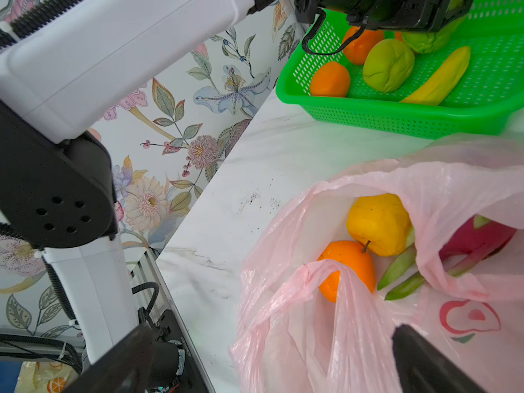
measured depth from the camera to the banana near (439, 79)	34 cm
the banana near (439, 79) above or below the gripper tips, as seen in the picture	above
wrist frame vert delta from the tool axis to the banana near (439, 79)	up by 7 cm
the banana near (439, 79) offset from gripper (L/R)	right by 24 cm
